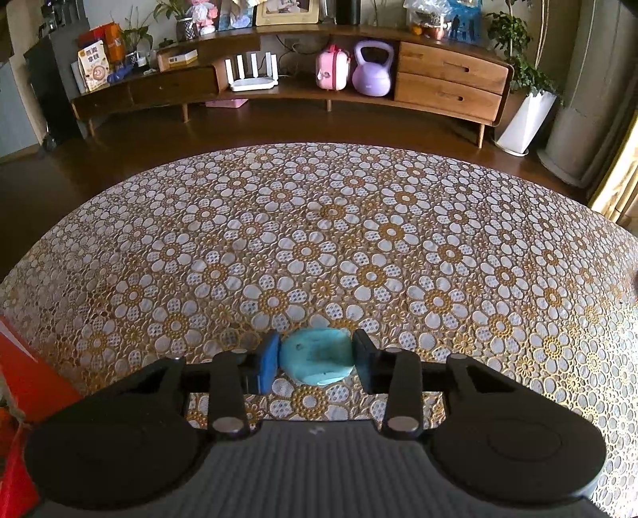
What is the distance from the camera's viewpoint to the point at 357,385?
0.504ft

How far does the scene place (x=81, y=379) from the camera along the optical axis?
0.481ft

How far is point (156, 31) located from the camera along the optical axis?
1193 millimetres

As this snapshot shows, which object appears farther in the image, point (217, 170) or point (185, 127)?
point (185, 127)

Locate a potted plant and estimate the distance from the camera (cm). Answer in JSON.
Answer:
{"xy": [526, 116], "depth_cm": 100.9}

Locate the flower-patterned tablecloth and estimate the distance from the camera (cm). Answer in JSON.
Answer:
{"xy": [319, 239], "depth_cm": 21.8}

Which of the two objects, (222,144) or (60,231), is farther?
(222,144)

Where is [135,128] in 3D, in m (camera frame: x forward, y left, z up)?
(1.473, 1.127, 0.853)

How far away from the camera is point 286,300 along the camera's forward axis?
0.615 ft

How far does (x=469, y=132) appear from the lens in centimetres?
129.6

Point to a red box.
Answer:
[28, 371]

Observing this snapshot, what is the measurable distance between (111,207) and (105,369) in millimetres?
181

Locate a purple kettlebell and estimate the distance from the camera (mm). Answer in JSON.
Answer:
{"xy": [373, 69], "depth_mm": 1072}

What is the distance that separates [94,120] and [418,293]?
7.570 ft

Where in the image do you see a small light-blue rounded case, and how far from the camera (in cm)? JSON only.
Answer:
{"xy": [317, 361], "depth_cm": 13.9}

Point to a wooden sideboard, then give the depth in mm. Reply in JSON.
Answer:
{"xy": [447, 79], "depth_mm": 1005}

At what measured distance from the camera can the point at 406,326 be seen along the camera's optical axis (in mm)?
175

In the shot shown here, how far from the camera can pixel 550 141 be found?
1.135m

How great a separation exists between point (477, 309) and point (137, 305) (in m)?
0.237

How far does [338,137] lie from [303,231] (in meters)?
1.179

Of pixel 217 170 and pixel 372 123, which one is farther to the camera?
pixel 372 123

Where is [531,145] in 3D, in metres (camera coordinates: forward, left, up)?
(1.245, -1.203, 0.666)

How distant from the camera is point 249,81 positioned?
4.226 feet
